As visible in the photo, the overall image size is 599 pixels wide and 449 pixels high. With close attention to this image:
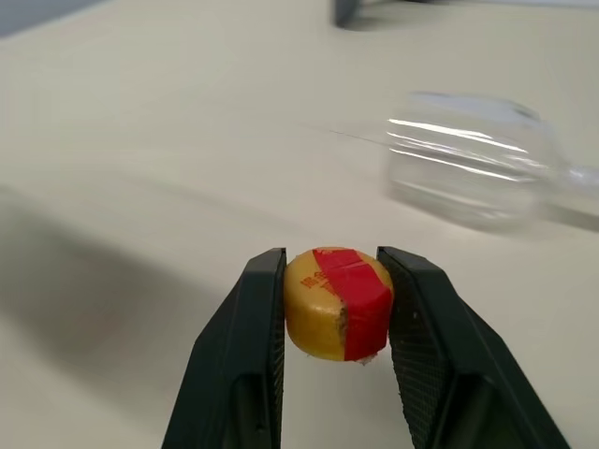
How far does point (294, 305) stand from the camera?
80mm

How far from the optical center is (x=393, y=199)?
0.26m

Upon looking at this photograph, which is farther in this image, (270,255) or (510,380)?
(270,255)

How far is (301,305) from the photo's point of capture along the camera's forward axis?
0.08 meters

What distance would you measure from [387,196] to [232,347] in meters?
0.22

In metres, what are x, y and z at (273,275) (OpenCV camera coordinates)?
(-0.004, 0.010, 0.078)

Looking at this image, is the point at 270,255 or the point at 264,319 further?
the point at 270,255

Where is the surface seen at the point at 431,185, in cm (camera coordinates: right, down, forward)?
(9.8, -2.9, 26.0)

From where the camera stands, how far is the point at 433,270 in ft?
0.26

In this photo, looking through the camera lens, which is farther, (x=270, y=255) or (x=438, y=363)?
(x=270, y=255)

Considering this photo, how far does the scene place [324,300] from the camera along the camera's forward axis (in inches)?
3.02

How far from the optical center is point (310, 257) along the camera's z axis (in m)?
0.09

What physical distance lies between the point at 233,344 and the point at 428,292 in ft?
0.13

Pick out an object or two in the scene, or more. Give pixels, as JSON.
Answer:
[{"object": "red band", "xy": [368, 307]}]

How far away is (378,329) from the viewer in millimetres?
79

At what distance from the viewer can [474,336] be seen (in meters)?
0.06
